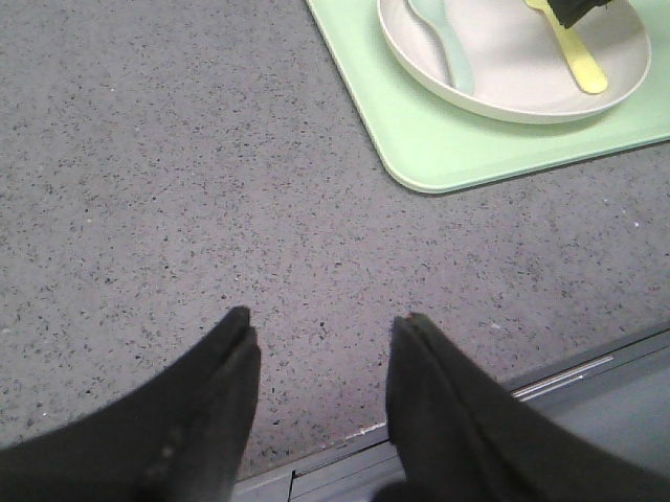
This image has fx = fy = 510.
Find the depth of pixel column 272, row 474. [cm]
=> 25.6 cm
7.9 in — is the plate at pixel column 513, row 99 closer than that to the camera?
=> nope
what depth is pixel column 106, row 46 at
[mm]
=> 408 mm
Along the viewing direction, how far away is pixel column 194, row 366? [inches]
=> 3.5 in
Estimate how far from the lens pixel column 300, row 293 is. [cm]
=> 30.9 cm
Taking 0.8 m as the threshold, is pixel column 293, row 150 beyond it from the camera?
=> nope
